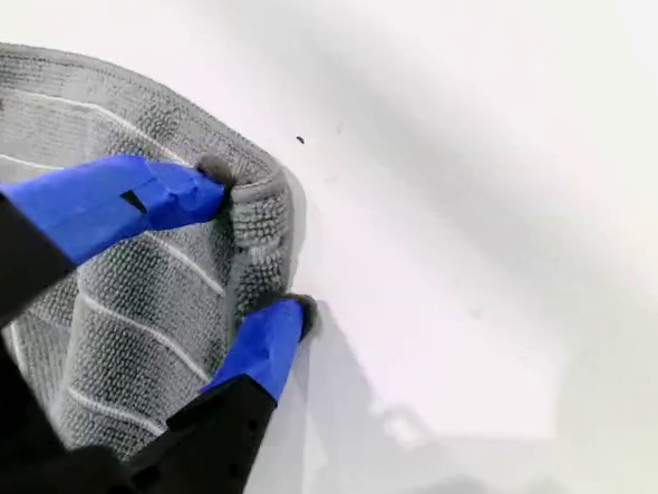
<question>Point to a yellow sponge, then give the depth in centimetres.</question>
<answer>Not found.</answer>
